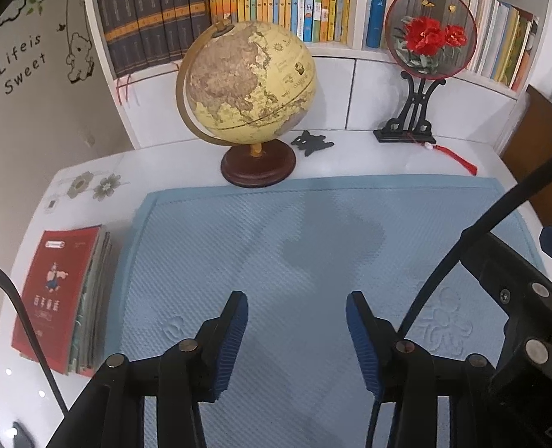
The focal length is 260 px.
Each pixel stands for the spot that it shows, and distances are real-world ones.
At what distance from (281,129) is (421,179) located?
27.7 centimetres

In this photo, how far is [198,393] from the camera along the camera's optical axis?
6.6cm

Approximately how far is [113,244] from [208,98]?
0.283 metres

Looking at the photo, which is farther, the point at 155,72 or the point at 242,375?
the point at 155,72

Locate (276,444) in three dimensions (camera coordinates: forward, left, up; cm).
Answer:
(19.4, 0.5, -23.1)

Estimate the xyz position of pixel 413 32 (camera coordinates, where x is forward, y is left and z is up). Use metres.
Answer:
(0.302, -0.230, 0.339)

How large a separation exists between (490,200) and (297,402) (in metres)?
0.496

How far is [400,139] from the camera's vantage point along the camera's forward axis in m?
0.484

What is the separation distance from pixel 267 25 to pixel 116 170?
443 millimetres

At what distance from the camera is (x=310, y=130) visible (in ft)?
1.689

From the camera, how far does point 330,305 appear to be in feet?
0.947

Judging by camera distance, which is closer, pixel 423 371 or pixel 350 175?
pixel 423 371

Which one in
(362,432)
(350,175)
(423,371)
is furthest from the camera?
(350,175)

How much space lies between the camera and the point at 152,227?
14.68 inches

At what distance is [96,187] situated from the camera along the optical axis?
466mm

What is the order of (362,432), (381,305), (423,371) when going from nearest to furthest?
(423,371), (362,432), (381,305)

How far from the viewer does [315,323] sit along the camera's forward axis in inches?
10.89

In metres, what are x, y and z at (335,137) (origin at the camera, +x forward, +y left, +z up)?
(0.498, -0.122, 0.181)

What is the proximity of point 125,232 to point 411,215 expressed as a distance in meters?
0.473

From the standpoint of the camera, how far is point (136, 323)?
0.280 metres

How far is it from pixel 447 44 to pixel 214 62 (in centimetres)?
41.0

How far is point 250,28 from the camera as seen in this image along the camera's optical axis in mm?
245
